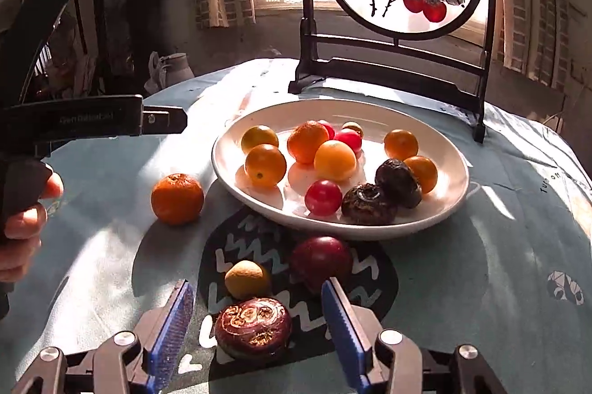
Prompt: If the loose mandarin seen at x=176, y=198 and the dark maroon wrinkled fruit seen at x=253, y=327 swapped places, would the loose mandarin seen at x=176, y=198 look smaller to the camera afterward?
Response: no

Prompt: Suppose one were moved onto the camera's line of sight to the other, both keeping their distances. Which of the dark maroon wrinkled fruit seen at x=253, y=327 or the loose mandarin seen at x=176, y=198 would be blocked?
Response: the loose mandarin

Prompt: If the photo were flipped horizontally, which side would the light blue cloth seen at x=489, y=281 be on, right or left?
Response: left

